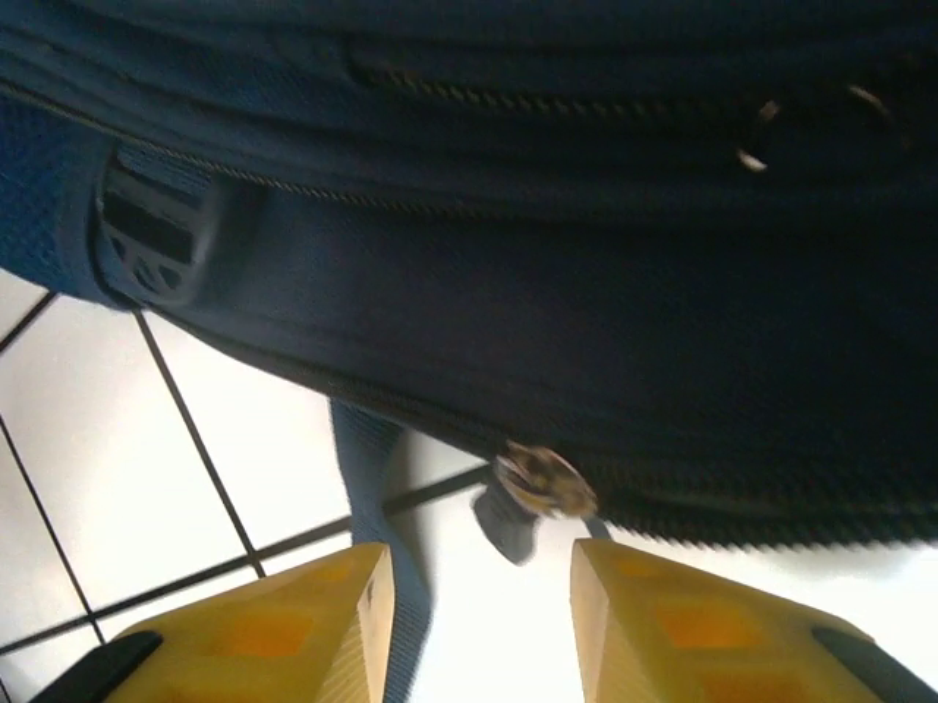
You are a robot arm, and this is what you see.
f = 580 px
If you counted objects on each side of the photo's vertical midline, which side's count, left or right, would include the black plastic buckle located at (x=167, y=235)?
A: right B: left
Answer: B
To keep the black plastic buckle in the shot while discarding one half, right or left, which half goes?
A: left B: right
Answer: B
